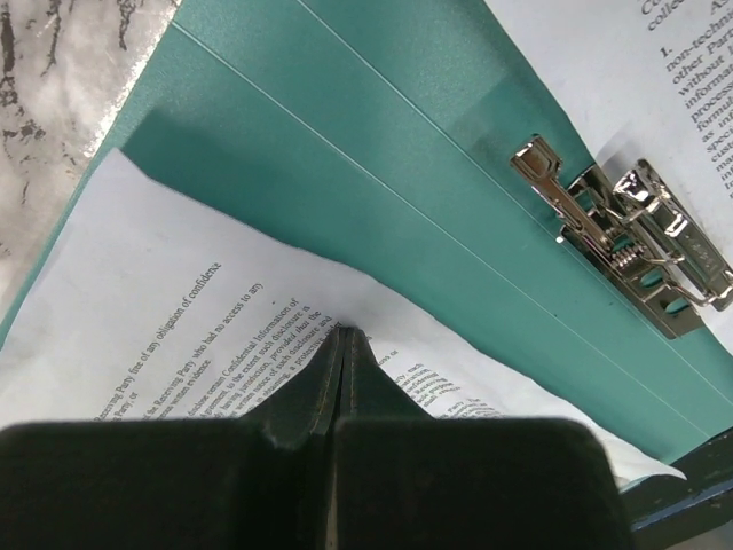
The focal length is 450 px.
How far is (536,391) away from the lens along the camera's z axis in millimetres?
184

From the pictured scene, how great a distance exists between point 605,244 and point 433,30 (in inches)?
3.14

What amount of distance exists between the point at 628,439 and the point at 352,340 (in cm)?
18.5

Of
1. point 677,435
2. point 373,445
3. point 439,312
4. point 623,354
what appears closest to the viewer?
point 373,445

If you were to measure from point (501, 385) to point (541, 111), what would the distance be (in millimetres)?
108

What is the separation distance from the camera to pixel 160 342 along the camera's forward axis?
0.145 m

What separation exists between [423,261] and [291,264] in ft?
0.135

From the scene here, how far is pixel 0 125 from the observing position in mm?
104

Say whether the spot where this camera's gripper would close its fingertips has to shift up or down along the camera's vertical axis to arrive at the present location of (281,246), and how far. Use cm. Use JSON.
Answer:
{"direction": "up", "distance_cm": 2.9}

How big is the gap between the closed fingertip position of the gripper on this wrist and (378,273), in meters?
0.024

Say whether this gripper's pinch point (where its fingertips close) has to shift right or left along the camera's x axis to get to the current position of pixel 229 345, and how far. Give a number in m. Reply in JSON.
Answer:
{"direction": "left", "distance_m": 0.040}

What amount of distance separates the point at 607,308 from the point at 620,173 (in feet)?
0.200

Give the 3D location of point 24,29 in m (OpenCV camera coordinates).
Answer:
(-0.072, -0.053, 0.093)

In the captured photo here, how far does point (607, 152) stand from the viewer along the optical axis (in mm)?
122

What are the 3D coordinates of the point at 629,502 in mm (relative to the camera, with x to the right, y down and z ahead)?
(165, 141, 282)

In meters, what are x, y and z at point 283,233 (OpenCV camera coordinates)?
(-0.025, -0.014, 0.130)

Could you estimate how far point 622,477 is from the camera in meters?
0.245

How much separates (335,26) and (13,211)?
0.096 metres

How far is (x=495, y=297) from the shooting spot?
0.156 metres

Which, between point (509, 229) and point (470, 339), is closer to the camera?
point (509, 229)

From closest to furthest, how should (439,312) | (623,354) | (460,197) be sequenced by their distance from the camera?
(460,197) → (439,312) → (623,354)

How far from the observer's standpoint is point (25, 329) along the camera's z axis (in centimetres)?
13.7

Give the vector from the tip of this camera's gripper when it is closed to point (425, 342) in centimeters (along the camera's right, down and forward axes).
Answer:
(2.6, 0.3, 1.2)

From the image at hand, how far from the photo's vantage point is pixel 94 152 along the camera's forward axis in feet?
0.361

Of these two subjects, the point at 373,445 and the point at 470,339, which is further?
the point at 470,339

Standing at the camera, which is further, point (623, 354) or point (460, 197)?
point (623, 354)

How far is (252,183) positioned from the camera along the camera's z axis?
119 millimetres
